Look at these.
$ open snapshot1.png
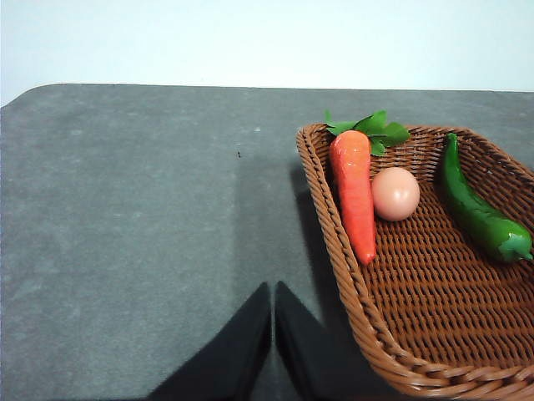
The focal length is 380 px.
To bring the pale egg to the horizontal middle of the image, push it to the left.
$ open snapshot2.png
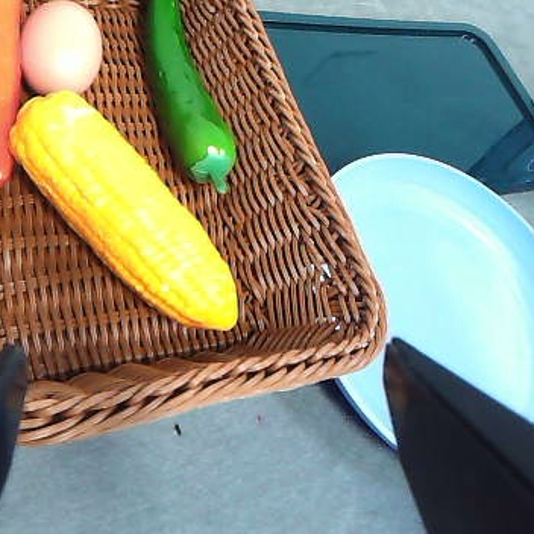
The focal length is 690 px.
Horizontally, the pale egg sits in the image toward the left.
